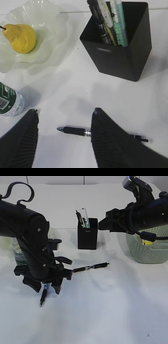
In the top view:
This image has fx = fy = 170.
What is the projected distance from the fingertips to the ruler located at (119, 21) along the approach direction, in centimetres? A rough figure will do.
About 16 cm.
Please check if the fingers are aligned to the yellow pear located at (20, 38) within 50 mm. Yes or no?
No.
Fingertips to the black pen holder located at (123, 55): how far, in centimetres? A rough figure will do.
About 14 cm.
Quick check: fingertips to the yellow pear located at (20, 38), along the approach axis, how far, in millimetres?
About 316 mm.
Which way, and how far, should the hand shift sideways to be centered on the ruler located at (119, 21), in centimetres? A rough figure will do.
9 cm right.
